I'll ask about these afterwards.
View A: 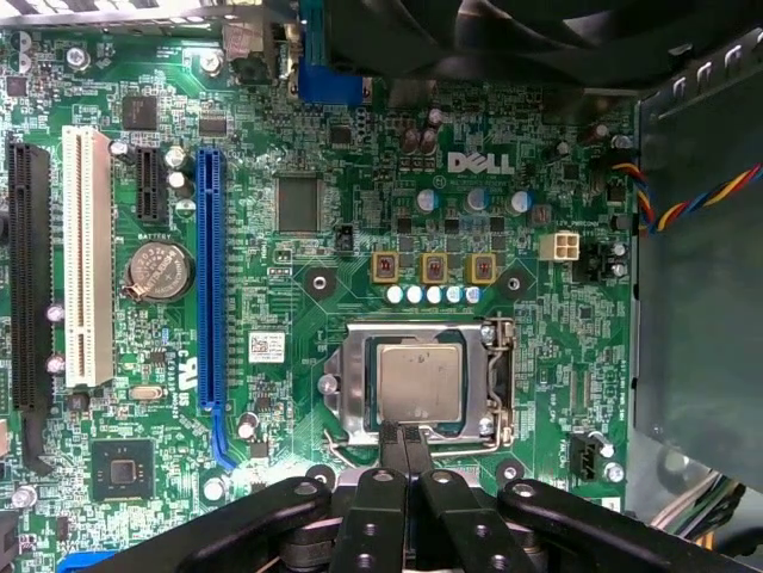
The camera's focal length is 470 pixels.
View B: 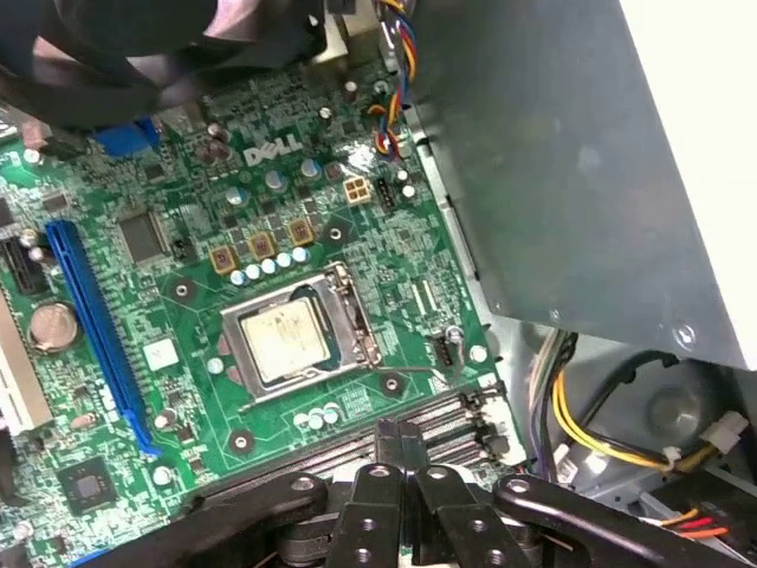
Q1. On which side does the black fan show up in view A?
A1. right

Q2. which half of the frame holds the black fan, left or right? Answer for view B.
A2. left

